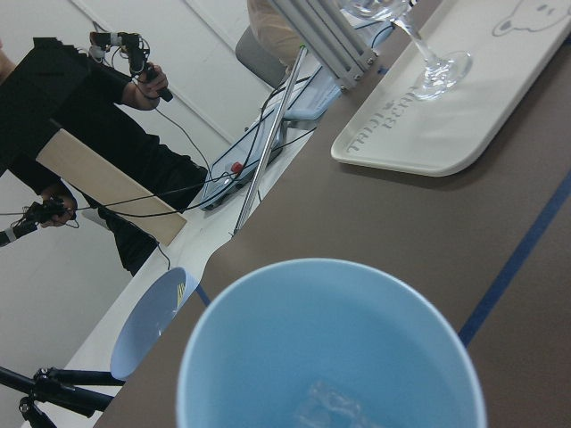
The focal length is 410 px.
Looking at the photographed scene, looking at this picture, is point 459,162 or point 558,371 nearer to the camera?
point 558,371

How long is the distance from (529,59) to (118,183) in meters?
0.98

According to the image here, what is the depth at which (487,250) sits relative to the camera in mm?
289

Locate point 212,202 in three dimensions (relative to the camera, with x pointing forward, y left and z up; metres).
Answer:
(1.047, 0.185, 0.034)

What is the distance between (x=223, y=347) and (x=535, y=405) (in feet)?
0.55

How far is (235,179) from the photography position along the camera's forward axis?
99.0cm

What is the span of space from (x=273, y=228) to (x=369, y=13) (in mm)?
270

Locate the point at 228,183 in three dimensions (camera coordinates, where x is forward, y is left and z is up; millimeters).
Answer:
(1001, 138, 80)

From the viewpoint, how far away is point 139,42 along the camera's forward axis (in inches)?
43.15

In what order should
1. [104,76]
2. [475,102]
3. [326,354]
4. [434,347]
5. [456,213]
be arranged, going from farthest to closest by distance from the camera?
[104,76]
[475,102]
[456,213]
[326,354]
[434,347]

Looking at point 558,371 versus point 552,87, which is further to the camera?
point 552,87

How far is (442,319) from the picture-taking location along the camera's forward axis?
0.14 metres

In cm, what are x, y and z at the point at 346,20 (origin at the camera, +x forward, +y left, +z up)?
(58.7, -8.6, 27.8)

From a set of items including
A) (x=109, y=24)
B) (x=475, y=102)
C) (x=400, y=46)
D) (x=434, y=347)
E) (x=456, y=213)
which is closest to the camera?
(x=434, y=347)

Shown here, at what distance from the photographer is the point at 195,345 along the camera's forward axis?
0.15 meters

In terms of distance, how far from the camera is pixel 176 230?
116.3cm

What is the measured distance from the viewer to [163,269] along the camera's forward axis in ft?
3.50

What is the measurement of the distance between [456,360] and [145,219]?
1078mm

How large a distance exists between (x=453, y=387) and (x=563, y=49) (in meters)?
0.35

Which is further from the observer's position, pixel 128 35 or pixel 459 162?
pixel 128 35

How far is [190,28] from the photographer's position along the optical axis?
7.646 ft

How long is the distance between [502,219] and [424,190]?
87 millimetres

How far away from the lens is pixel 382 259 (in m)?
0.36
